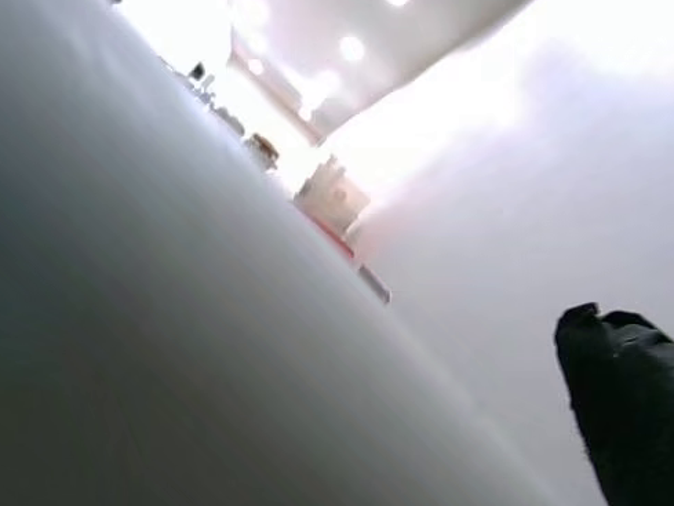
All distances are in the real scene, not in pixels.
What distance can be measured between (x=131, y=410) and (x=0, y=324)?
0.048ft

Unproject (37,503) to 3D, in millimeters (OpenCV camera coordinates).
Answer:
(-30, 25, 54)

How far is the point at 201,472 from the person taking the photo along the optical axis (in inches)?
2.20

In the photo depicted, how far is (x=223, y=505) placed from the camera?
57mm

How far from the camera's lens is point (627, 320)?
105 mm

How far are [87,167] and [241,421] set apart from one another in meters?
0.030

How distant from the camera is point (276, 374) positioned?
6.6cm

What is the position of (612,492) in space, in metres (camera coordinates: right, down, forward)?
(0.040, 0.035, 0.080)

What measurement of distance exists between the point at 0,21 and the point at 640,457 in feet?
0.292

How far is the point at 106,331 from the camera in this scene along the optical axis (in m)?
0.052

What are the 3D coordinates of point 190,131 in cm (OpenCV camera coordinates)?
(-1.7, -1.4, 6.5)

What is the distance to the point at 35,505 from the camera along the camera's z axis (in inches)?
2.12

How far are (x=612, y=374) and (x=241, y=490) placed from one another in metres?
0.057

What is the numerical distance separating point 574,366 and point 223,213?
0.063 m

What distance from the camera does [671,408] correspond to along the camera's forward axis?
0.071 m

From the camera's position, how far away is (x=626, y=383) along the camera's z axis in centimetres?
7.9

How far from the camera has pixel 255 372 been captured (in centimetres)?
6.4
